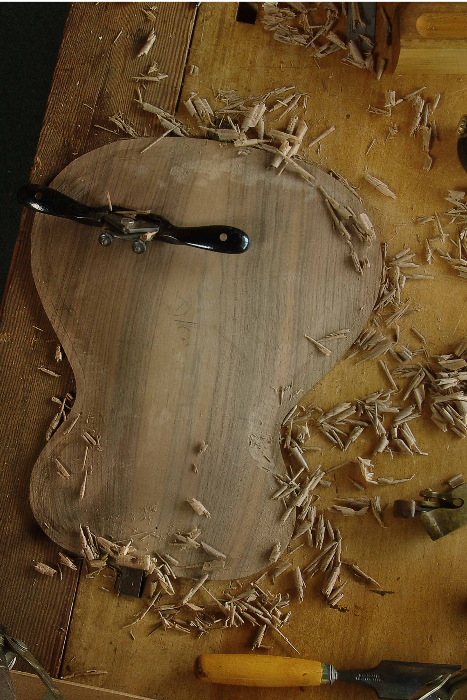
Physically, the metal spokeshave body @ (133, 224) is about 10.0 in in length.
